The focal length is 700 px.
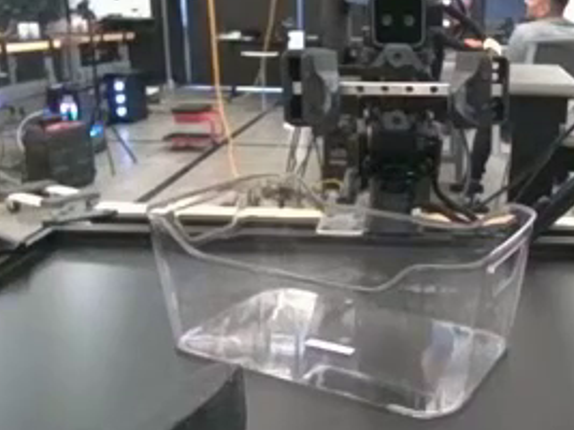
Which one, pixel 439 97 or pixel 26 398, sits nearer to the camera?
pixel 26 398

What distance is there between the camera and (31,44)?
12.038 ft

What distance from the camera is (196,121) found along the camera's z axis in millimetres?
4323

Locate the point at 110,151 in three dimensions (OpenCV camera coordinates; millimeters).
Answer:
(-957, -344, 4184)

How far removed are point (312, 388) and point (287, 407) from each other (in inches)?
1.20

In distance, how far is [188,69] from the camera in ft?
14.37

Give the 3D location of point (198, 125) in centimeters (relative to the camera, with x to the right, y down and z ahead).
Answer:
(-48.9, -51.1, 428.2)

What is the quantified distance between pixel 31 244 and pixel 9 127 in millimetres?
3550

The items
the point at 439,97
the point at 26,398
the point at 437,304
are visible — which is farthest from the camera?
the point at 439,97

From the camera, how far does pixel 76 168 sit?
396.1 centimetres

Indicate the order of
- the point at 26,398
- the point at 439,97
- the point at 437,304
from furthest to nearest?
1. the point at 439,97
2. the point at 26,398
3. the point at 437,304

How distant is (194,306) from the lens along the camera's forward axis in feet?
1.70

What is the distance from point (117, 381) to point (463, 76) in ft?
1.12

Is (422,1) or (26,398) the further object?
(422,1)

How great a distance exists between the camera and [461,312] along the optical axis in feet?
1.39

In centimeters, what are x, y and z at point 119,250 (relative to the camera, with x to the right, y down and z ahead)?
(-17.3, 3.9, 78.5)

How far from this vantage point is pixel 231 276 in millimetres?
491

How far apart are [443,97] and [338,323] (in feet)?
0.71

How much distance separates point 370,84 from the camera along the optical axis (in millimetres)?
572

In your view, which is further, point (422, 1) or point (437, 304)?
point (422, 1)

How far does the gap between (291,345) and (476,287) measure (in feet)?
0.44

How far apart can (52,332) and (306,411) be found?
0.24 meters

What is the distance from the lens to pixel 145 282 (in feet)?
2.25
